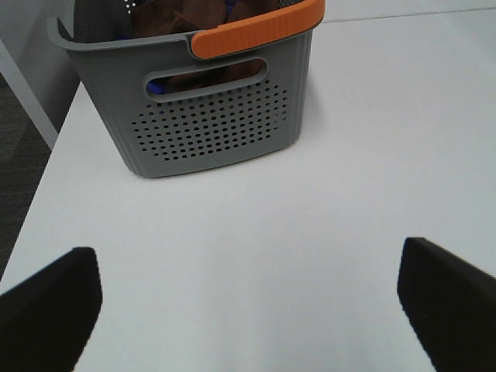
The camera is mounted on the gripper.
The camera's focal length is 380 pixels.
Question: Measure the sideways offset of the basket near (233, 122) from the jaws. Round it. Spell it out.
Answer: One centimetre left.

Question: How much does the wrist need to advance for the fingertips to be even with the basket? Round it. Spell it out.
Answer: Thirty-two centimetres.

